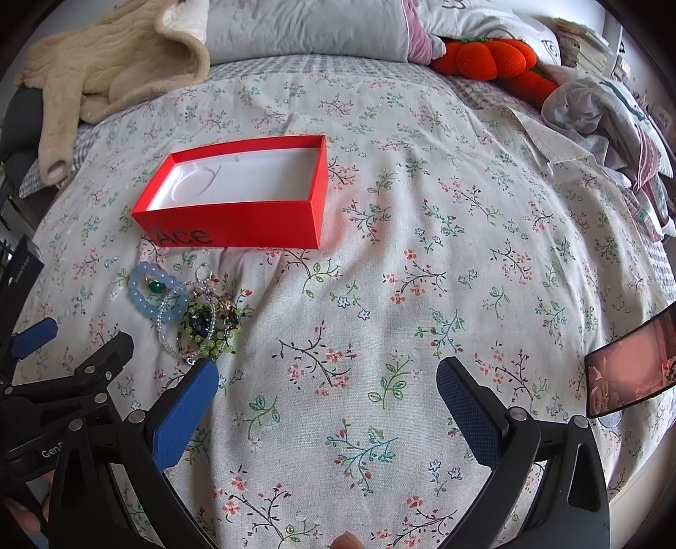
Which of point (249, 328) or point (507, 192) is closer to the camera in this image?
point (249, 328)

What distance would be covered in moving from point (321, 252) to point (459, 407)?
164 millimetres

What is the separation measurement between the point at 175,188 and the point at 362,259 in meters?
0.21

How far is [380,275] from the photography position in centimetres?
20.6

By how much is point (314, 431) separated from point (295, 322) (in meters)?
0.08

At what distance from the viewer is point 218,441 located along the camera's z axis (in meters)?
0.14

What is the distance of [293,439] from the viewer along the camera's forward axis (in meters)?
0.14

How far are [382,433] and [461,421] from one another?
0.08 meters

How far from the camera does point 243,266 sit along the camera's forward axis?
20.8cm

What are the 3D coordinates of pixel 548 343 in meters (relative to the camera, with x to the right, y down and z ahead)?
(0.200, 0.053, 0.172)

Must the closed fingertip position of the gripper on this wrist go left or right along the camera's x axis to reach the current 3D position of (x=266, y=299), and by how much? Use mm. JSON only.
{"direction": "left", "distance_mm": 50}

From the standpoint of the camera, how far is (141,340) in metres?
0.18

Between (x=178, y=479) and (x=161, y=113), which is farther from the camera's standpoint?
(x=161, y=113)

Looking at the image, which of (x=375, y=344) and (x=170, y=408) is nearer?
(x=170, y=408)

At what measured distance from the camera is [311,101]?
36.0 centimetres

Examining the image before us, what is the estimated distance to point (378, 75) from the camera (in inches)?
14.94

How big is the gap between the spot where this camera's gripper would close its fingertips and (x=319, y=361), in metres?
0.05

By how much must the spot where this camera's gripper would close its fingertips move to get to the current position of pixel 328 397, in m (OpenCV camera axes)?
(-0.003, 0.036, 0.029)

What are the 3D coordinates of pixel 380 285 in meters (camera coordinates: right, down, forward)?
(0.040, 0.000, 0.204)

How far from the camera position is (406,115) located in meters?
0.35

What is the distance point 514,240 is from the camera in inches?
8.88

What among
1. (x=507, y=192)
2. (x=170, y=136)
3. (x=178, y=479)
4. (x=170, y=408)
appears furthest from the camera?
(x=170, y=136)

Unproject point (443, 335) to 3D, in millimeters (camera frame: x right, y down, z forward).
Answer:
(87, 39, 184)

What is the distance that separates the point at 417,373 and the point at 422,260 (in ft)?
0.32

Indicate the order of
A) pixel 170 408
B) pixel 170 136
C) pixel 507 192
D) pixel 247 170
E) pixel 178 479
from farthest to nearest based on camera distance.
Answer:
pixel 170 136, pixel 507 192, pixel 247 170, pixel 178 479, pixel 170 408

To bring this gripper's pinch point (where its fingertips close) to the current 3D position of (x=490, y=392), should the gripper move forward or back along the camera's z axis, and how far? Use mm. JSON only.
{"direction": "back", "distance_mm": 56}

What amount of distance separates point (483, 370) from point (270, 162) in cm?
26.1
